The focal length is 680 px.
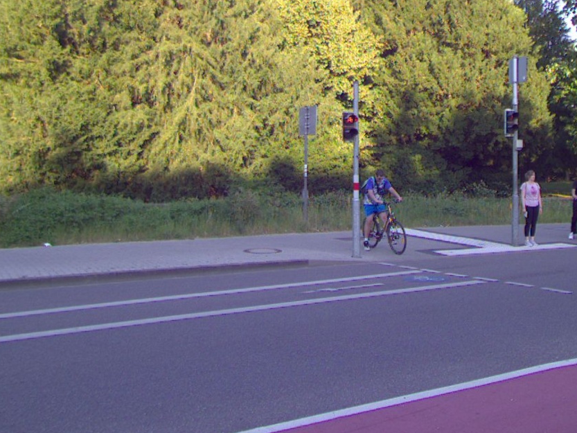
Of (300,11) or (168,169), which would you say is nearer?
(168,169)

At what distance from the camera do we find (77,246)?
13969 millimetres

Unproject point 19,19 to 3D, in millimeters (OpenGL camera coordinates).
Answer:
(-12740, 8943, -32319)

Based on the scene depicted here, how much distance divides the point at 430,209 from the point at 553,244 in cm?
663

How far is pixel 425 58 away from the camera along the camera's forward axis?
37.8m

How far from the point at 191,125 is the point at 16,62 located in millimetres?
8619

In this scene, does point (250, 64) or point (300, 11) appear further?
point (300, 11)

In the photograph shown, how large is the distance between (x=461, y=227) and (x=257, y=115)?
17.5m

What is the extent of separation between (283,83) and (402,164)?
27.4ft

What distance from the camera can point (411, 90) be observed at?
37717 mm

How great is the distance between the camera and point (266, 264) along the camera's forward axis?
1236cm

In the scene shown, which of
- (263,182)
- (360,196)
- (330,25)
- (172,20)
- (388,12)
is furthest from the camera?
(388,12)

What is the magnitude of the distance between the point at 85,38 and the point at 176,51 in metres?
4.76

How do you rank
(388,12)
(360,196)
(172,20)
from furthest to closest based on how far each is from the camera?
1. (388,12)
2. (172,20)
3. (360,196)

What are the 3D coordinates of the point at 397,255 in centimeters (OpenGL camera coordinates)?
(220, -73, -1364)

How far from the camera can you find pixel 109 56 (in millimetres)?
35630

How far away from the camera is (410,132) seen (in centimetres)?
4393

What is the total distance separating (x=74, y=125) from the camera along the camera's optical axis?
31738mm

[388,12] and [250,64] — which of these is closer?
[250,64]

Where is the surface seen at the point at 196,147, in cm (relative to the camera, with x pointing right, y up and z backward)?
(-457, 330, -3405)

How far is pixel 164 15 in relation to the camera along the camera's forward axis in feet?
117

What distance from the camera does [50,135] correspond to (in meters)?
31.1

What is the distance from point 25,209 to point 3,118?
22927mm
